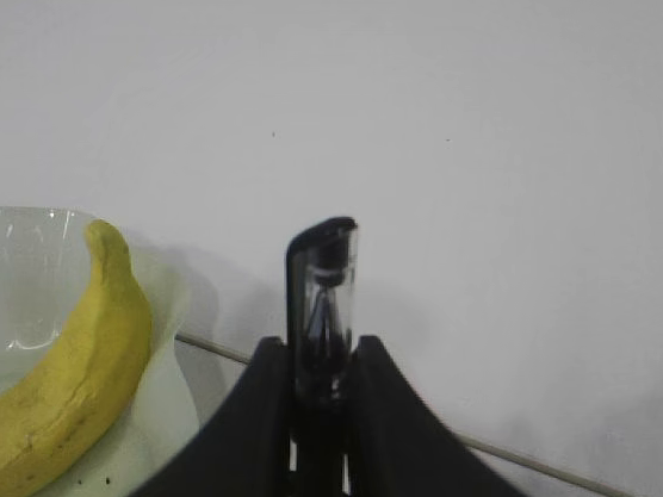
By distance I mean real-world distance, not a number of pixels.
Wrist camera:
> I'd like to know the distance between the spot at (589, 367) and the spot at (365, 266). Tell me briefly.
4.7 in
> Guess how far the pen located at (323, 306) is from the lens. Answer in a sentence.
The pen located at (323, 306) sits about 4.0 in away.
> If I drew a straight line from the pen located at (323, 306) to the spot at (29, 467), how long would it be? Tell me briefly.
7.5 in
